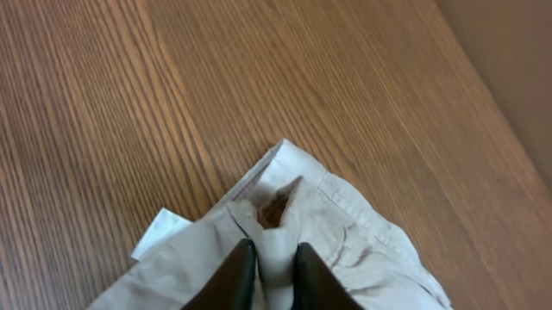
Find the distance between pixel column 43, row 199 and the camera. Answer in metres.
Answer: 0.174 m.
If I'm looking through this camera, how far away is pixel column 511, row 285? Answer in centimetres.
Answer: 28.7 cm.
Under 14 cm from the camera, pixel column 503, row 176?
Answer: No.
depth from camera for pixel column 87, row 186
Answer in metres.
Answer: 0.184 m.
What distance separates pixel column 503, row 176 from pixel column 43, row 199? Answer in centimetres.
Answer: 45.0 cm.
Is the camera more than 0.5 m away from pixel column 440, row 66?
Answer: No.
